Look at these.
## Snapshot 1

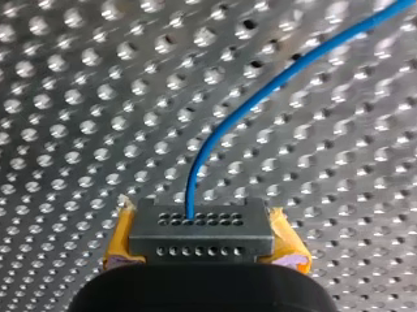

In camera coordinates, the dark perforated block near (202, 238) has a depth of 10.7 cm.
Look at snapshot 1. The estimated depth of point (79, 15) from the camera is 18.9 cm.
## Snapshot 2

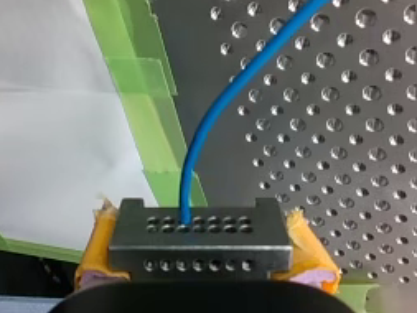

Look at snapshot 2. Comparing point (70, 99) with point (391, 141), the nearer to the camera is point (391, 141).
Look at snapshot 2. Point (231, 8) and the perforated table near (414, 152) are 12.1 cm apart.
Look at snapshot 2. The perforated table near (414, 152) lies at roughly 26.5 cm from the camera.
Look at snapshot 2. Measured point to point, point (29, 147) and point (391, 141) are 28.3 cm apart.
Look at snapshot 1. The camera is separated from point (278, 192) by 24.2 cm.
